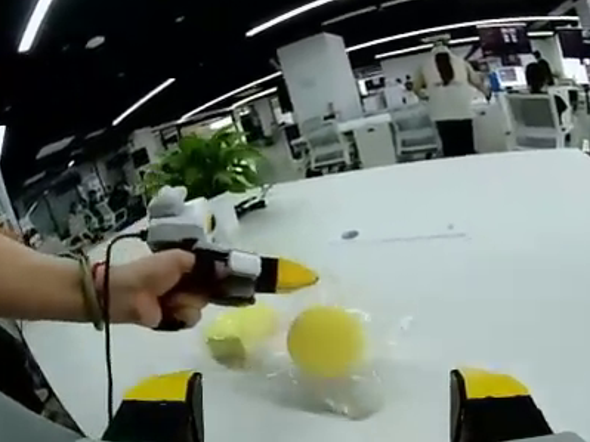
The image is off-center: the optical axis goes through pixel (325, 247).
- How many metres is the potted plant from the camera along each axis? The axes are x right, y down, z forward; give signed x, y, z.
= (-0.314, -0.203, 0.815)
